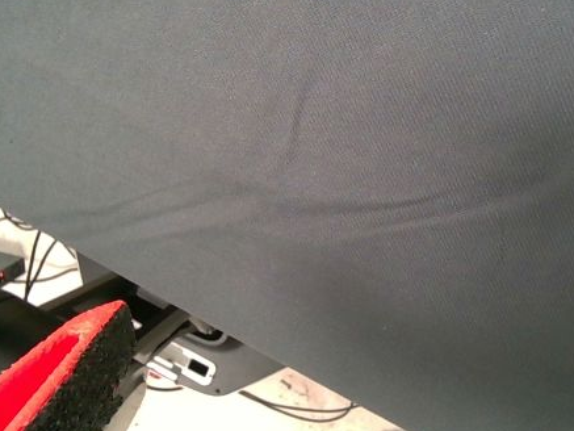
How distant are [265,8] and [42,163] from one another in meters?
0.110

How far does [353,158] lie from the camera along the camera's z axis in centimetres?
16.9

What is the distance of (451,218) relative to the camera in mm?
166

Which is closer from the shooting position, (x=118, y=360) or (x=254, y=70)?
(x=118, y=360)

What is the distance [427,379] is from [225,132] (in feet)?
0.394

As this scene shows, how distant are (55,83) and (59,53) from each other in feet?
0.037

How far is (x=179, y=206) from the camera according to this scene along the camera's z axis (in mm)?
196

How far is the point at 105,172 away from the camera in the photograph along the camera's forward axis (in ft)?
0.655

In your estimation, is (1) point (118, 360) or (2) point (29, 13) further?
(2) point (29, 13)

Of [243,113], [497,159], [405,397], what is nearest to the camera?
[497,159]

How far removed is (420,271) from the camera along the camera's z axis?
177 mm

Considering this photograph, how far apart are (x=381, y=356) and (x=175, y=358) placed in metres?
0.961

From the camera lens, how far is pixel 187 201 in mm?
194

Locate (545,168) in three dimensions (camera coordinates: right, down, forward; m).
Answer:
(0.081, -0.015, 0.151)

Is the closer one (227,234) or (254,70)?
(254,70)

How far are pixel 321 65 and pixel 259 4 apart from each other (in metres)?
0.027

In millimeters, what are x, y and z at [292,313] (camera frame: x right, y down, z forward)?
(2, 38, 199)

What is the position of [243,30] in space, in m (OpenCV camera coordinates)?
(-0.014, -0.060, 0.164)

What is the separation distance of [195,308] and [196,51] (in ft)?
0.333

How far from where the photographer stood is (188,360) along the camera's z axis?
1.080 meters

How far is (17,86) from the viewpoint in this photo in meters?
0.196

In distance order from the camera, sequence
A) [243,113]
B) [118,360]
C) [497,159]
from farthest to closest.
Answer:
[243,113] > [497,159] > [118,360]

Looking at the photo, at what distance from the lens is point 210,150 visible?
0.184 metres
